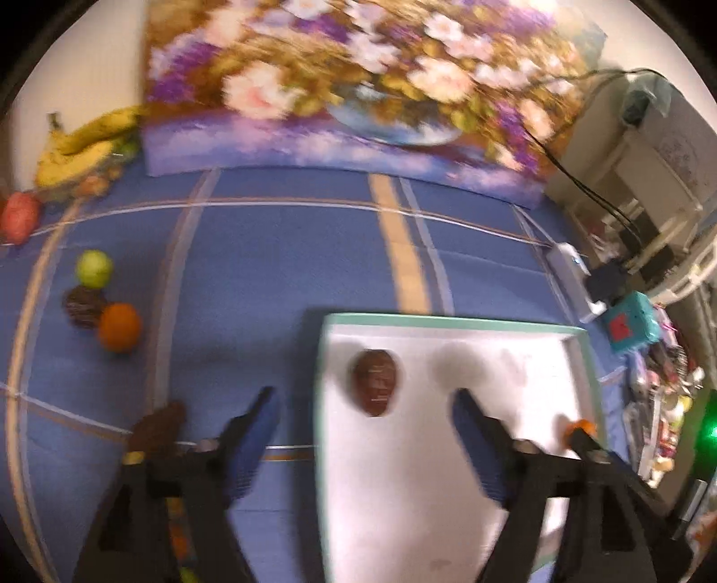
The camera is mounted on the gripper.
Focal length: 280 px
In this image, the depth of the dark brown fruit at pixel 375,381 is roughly seventeen centimetres.
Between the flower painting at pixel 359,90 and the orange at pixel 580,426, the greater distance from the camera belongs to the flower painting.
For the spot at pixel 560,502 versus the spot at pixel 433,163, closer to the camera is the spot at pixel 560,502.
